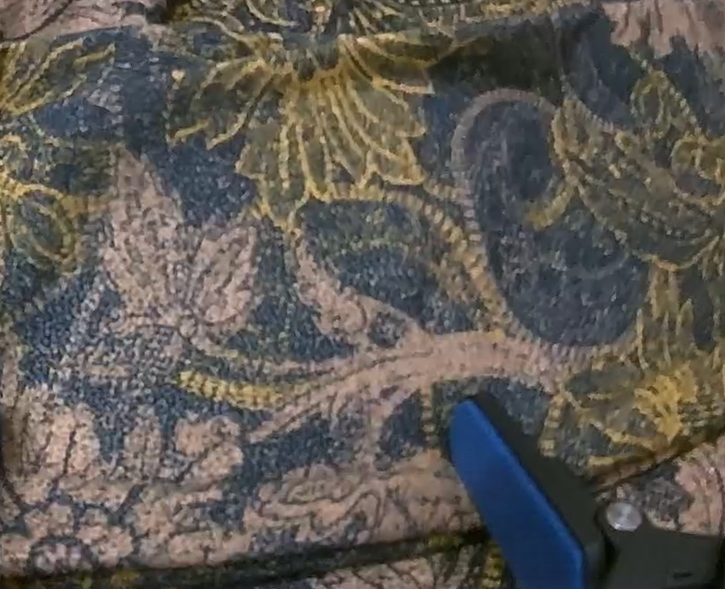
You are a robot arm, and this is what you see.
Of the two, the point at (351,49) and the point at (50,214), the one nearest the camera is the point at (50,214).
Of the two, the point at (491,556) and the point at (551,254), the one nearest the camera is the point at (491,556).
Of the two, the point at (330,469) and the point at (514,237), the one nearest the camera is the point at (330,469).
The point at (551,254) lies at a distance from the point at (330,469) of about 7.7 centimetres.
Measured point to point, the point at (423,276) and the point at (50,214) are 8.9 centimetres apart.
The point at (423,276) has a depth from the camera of 12.6 centimetres.
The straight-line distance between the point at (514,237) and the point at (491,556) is 7.6 centimetres.
